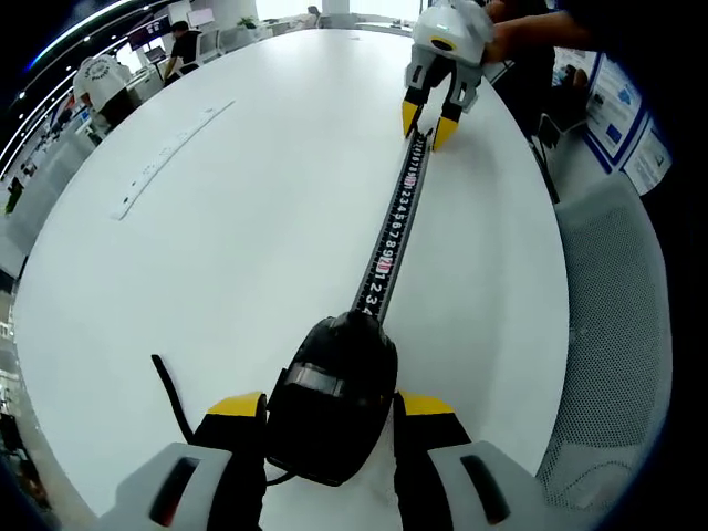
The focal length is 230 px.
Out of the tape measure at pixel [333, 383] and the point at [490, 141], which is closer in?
The tape measure at pixel [333, 383] is in front.
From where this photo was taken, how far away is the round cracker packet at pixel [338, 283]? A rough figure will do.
I don't see the round cracker packet anywhere in the frame.
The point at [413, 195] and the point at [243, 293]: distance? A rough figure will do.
Around 7 inches.
